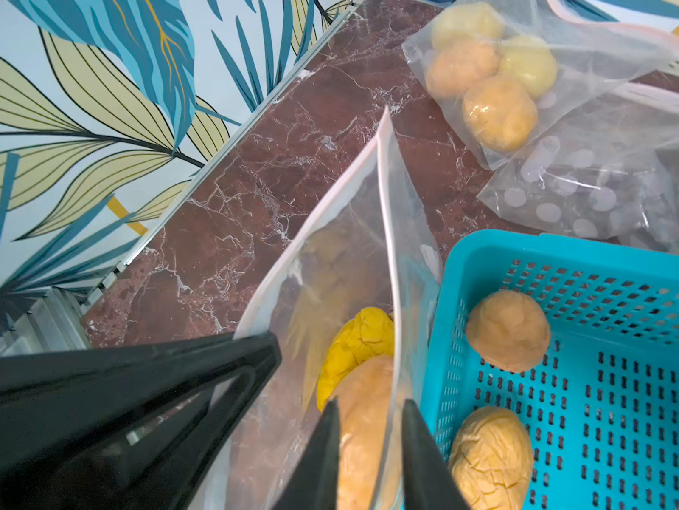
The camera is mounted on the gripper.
- Distance, please: fingertips to the teal basket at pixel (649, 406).
- Around 30.1 centimeters
- What lateral correction lines the TCP up with the tan potato at pixel (507, 324)?
- 10.5 centimeters to the right
- The distance from the gripper fingertips to the yellow potato at pixel (499, 109) is what?
- Around 33.1 centimeters
- Question for the scene: gripper goes 23 centimeters ahead in its facing direction — is the tan potato at pixel (507, 324) still beyond it? True or false?
- False
